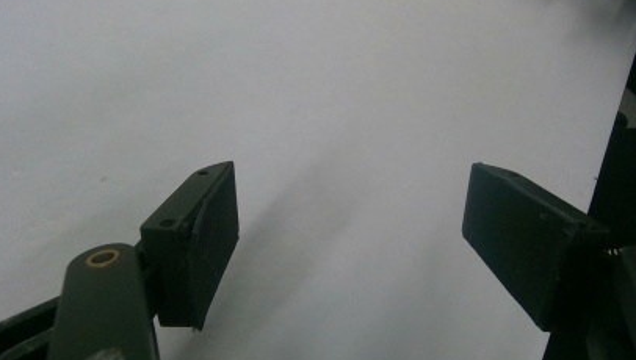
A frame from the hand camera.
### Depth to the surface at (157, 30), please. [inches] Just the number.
6.4

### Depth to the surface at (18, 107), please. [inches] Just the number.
5.2

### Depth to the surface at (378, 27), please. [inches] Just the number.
8.1

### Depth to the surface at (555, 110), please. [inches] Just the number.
8.7

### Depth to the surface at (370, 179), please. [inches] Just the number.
6.4

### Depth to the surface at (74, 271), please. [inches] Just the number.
2.4

